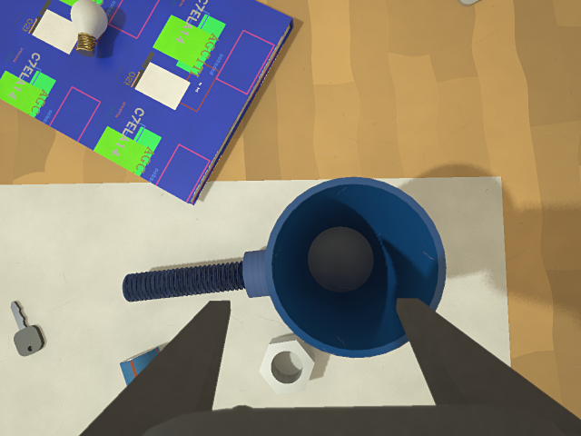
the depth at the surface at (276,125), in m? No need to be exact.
The surface at (276,125) sits about 0.27 m away.
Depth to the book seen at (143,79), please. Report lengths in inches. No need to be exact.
About 11 in.
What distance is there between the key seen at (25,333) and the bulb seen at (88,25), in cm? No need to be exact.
Just about 23 cm.
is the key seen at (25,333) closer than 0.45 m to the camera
Yes.
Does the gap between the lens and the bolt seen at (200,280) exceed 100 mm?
Yes.
